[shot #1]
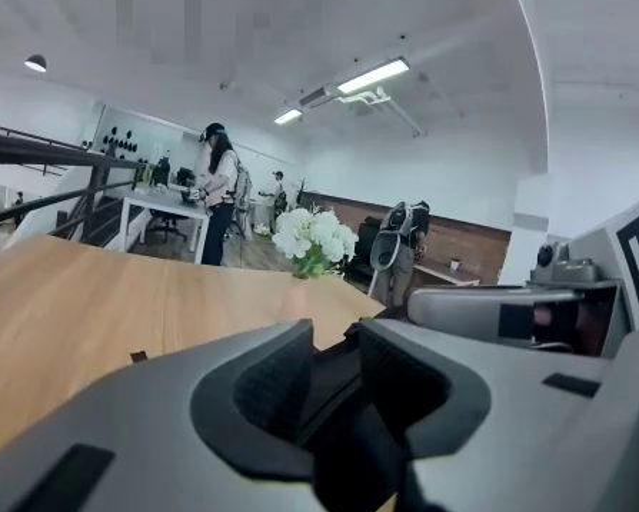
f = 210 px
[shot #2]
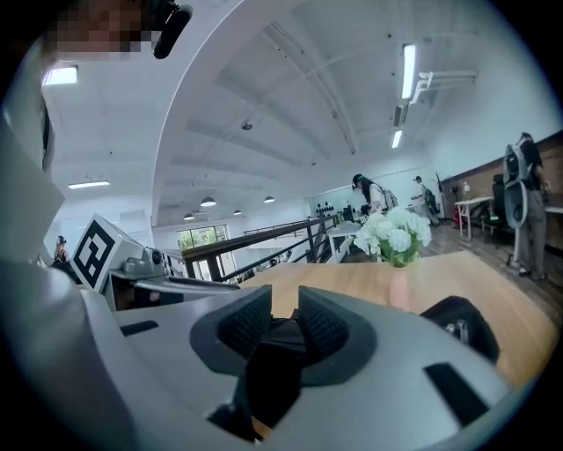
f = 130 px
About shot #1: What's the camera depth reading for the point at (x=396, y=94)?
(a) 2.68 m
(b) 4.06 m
(a) 2.68 m
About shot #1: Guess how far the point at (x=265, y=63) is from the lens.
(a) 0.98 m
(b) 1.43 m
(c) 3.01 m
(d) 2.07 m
(c) 3.01 m
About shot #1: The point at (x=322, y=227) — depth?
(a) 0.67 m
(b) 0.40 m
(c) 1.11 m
(b) 0.40 m
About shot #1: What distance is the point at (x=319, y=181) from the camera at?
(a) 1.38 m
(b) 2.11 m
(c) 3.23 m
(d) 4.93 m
(d) 4.93 m
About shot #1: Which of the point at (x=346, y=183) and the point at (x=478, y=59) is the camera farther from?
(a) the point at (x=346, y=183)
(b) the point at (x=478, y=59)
(a) the point at (x=346, y=183)
